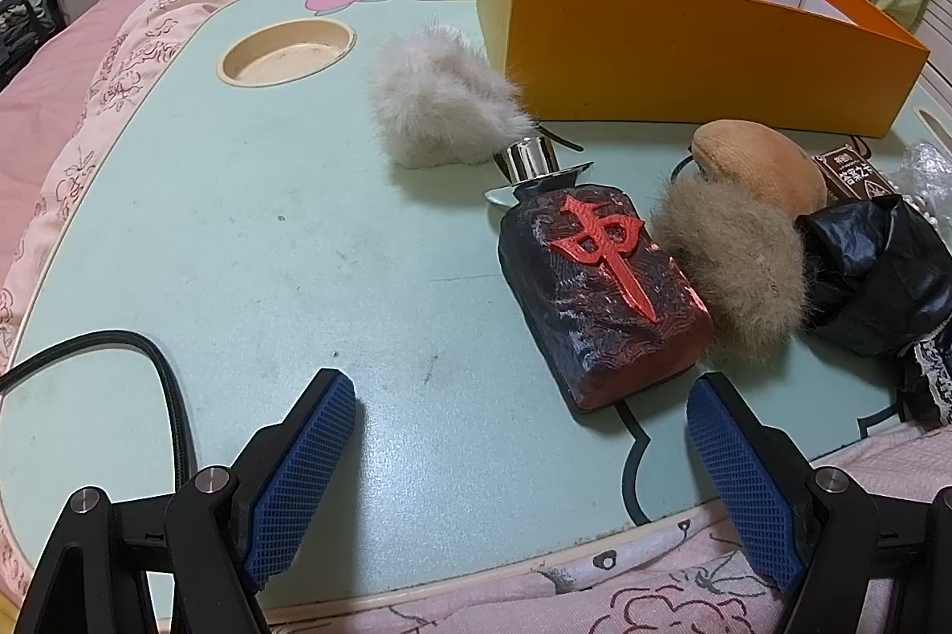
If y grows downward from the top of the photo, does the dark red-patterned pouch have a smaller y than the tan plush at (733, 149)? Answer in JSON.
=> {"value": "no"}
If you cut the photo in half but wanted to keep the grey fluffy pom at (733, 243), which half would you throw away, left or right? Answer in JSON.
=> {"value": "left"}
